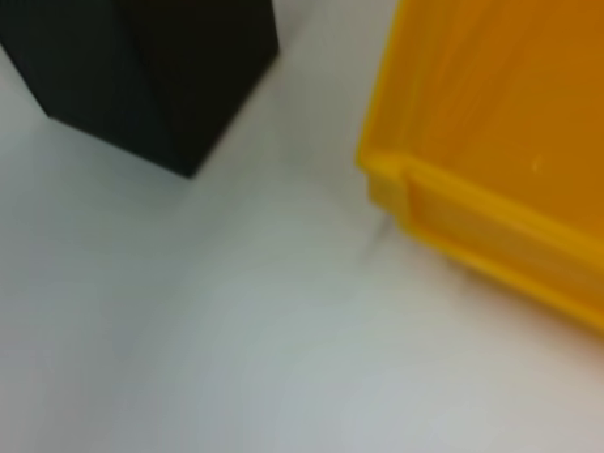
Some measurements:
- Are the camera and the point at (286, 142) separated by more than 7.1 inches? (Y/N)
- Y
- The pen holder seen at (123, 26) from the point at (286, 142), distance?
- 3.7 inches
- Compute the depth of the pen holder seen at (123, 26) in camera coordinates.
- 8.8 inches
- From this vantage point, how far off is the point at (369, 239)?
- 11.1 inches
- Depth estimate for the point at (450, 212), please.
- 8.8 inches
